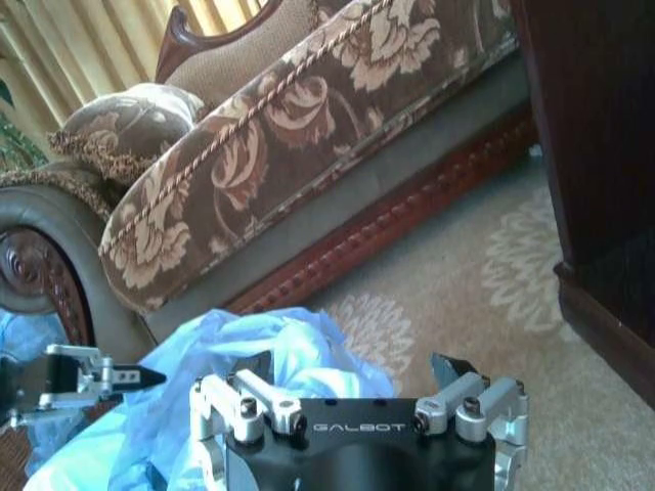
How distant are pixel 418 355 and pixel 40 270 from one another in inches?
35.39

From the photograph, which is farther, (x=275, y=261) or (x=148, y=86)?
(x=148, y=86)

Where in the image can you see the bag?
[297,339]

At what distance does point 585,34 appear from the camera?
1.253 ft

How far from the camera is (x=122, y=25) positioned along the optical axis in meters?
2.077

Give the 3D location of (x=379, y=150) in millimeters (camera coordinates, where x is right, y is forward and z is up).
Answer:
(112, 770, 175)

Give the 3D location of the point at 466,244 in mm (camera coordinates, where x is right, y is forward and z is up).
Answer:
(325, 798, 12)

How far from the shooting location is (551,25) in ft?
1.246

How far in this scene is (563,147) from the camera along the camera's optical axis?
1.379 ft

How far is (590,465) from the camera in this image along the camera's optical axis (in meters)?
0.376

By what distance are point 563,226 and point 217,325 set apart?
18.68 inches

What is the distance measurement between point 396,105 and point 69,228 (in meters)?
0.800

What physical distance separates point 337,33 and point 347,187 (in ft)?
0.825

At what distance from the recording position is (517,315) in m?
0.574

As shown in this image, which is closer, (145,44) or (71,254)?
(71,254)

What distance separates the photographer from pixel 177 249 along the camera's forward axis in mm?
732

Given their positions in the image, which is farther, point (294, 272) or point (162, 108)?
point (162, 108)

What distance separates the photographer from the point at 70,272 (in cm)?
81.6
